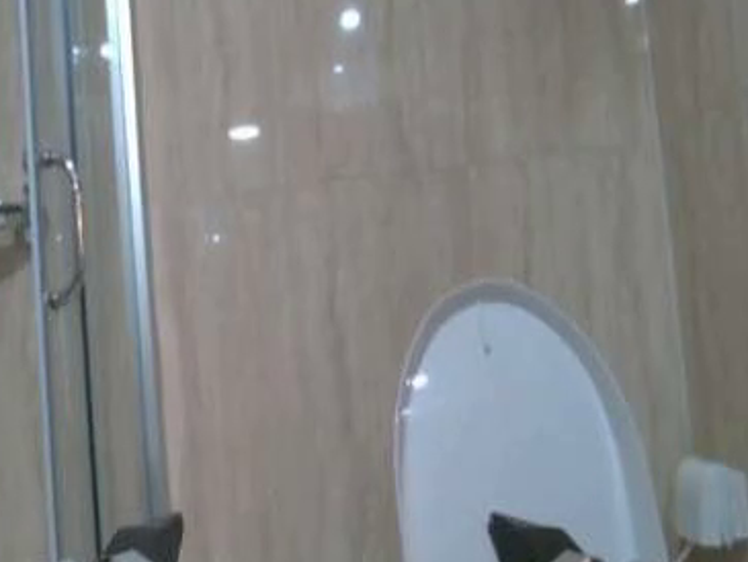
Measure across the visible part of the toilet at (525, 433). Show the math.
True size ~ 37.4 cm
Edges: (393, 463), (627, 411)
Size in the image = sqrt((627 - 393)**2 + (463 - 411)**2) = 240 px
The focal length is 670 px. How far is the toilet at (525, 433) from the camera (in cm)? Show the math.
Distance = focal length * true size / size in the image = 670 * 37.4 / 240 = 104.4 cm
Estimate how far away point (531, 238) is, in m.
1.36
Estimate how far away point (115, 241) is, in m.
1.27
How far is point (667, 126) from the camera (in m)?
1.35
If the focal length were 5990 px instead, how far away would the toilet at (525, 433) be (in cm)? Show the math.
Distance = focal length * true size / size in the image = 5990 * 37.4 / 240 = 933.4 cm
